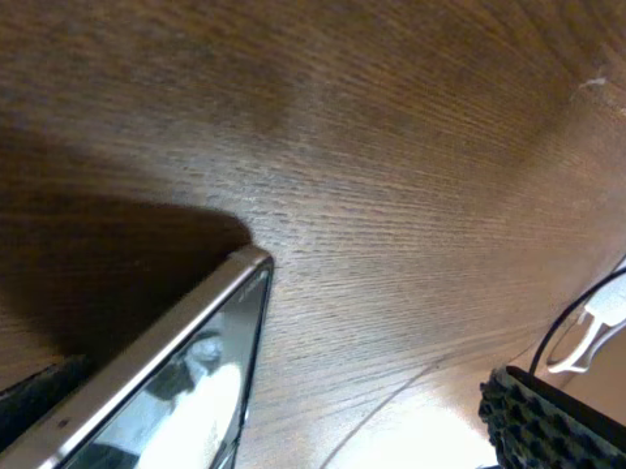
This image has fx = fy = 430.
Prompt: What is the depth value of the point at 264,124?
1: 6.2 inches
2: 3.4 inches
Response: 2

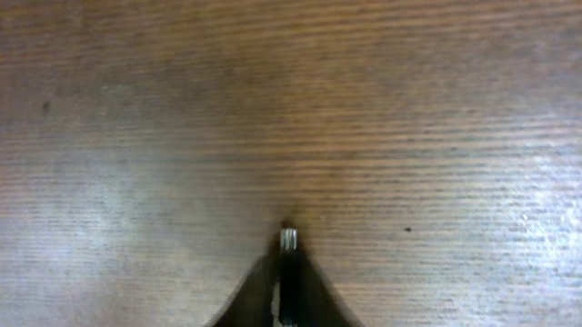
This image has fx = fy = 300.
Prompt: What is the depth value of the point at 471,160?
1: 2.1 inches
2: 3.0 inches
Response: 2

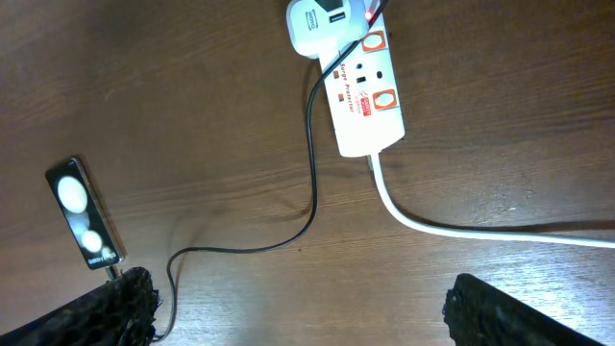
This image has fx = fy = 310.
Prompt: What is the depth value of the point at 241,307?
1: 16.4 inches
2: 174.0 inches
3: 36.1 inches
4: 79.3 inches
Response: 1

